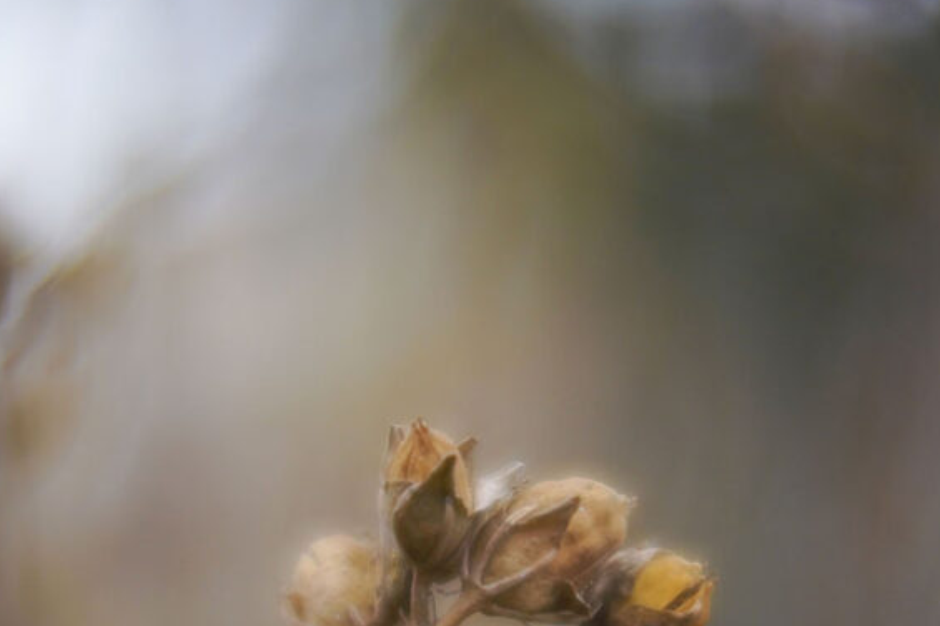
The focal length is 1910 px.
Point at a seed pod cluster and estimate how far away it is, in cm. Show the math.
Location: (498, 563)
Opposite edges: (313, 546), (711, 585)
Size in the image = sqrt((711 - 313)^2 + (585 - 546)^2) = 400 px
Actual size ≈ 2.3 cm
Distance from the camera = focal length * actual size / size in the image = 1910 * 2.3 / 400 = 11.0 cm
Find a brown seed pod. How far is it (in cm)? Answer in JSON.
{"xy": [549, 548], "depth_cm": 11.1}
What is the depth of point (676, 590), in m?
0.112
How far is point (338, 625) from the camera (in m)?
0.114
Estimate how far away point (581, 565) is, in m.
0.112
